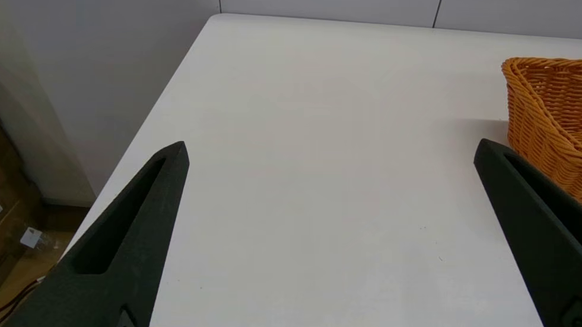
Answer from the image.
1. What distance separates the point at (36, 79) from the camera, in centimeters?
84.4
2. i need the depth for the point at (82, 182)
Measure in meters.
1.060
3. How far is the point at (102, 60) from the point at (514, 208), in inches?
33.7
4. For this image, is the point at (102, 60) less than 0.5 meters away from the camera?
No.
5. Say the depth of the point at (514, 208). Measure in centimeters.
9.5
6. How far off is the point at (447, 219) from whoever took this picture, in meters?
0.371
